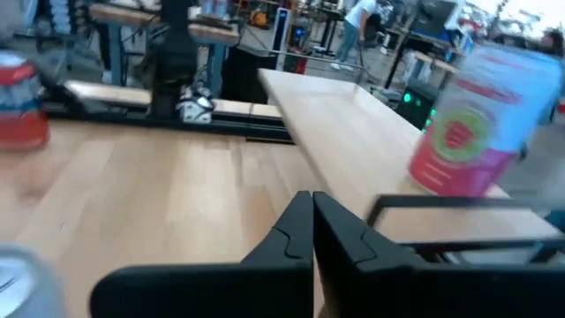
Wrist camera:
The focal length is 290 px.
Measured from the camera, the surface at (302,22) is 421.0 centimeters away.
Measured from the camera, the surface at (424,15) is 314.0 centimeters away.
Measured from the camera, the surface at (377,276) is 5.0 centimeters away.
